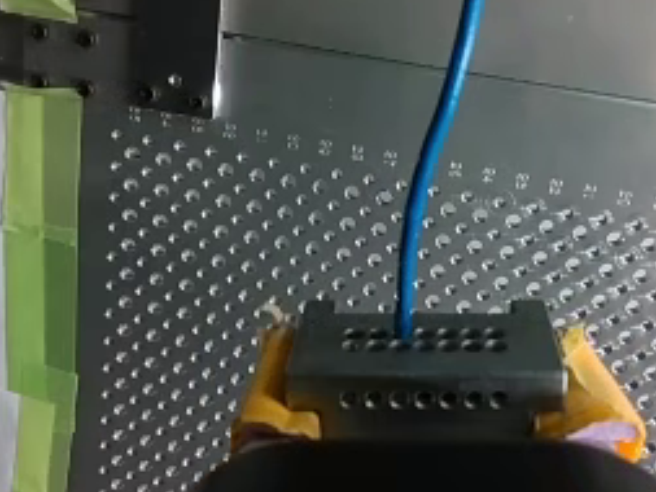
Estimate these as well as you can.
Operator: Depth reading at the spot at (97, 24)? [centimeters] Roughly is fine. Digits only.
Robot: 48
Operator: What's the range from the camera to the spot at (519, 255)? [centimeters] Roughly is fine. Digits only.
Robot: 46
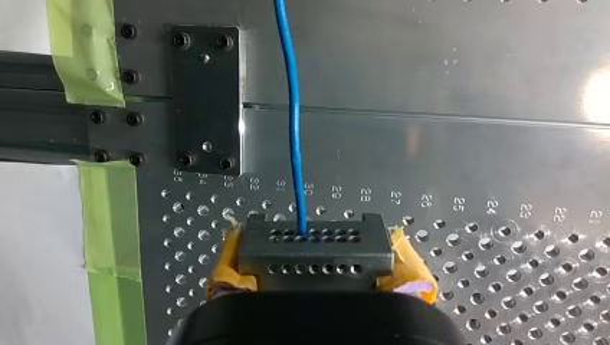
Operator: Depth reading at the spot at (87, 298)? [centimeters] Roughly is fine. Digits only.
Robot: 37
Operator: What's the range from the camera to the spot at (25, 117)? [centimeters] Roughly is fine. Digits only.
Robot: 35
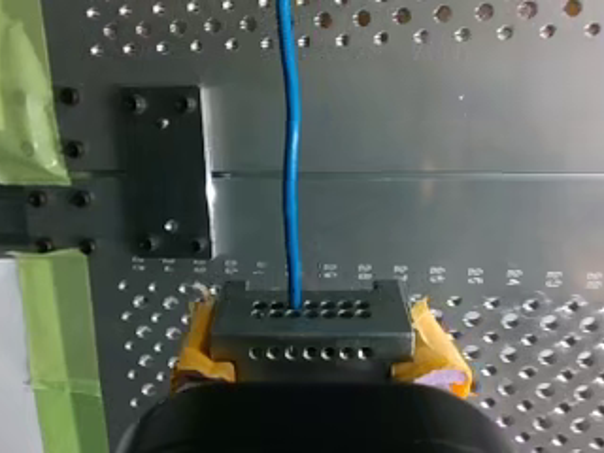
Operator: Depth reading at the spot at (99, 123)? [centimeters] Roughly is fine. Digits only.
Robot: 33
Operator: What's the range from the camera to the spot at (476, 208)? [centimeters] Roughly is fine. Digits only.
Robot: 30
